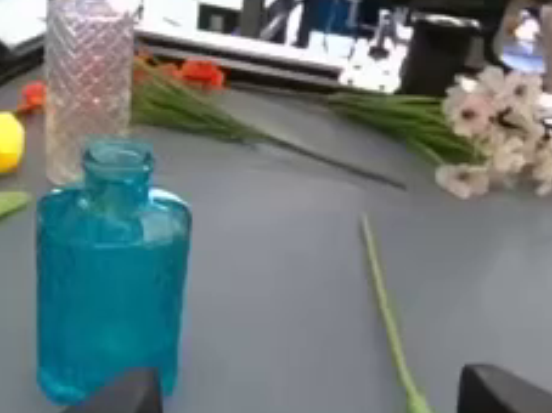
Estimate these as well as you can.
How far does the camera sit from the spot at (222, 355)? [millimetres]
379 mm.
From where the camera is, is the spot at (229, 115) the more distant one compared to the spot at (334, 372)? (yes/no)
Yes.
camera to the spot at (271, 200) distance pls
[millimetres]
That's 546 mm.
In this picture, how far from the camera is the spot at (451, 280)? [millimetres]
Roughly 481 mm.
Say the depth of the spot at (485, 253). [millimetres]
Roughly 519 mm.
